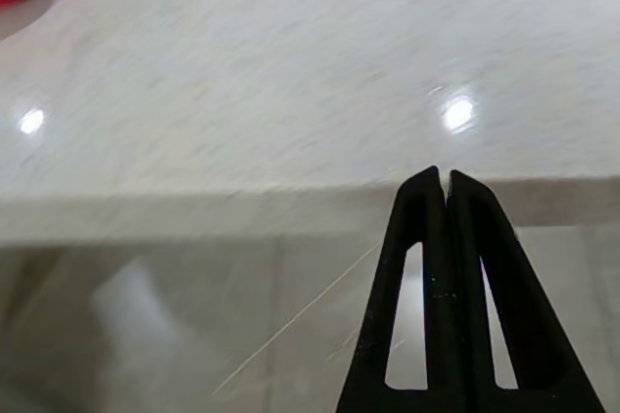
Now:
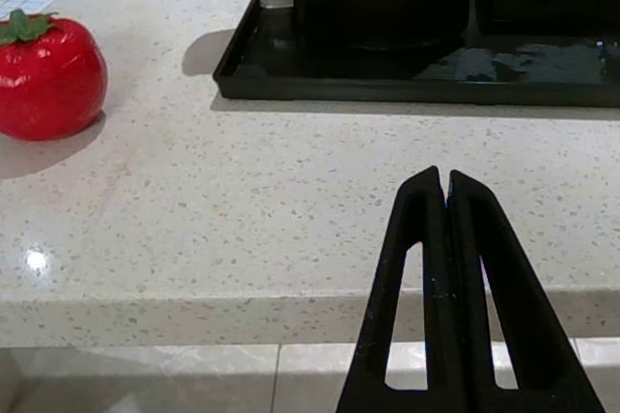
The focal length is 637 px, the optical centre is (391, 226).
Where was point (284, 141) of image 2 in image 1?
[268, 3]
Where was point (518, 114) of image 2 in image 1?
out of view
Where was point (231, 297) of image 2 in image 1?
[216, 189]
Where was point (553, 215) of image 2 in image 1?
[575, 89]
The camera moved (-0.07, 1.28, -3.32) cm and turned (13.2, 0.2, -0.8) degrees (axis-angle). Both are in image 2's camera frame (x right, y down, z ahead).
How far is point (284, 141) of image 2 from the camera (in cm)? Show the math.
In image 1: (268, 3)
Lens distortion: small
With the camera's turn undone = (268, 3) rotated by (-13.2, -0.2, 0.8) degrees = (274, 156)
Shift in y = 156 - 141 = 15 px
Pixels from centre = 156 - 226 = -70 px
Depth = (focal length * move down - pixels from centre * move ahead) / shift = (637 * 1.28 - (-70) * (-3.32)) / 15 = (815.36 - 232.4) / 15 = 582.96 / 15 = 38.9 cm
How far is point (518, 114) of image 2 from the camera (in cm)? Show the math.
In image 1: out of view, so can't triangulate
Depth by eye ≈ 41.6 cm
